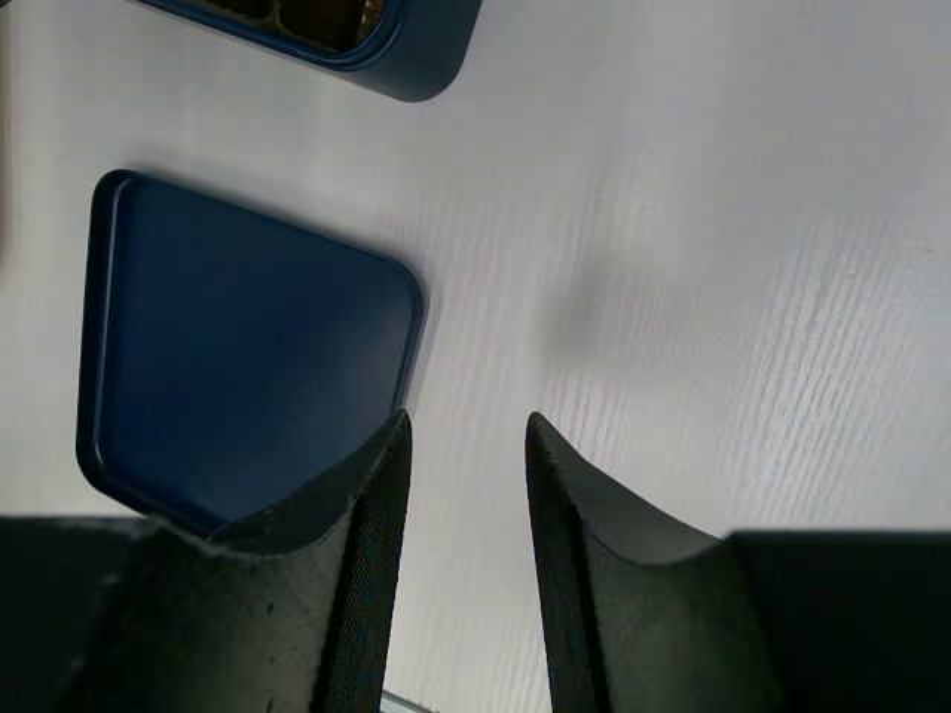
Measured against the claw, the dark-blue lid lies left.
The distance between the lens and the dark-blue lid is 28.8 centimetres.
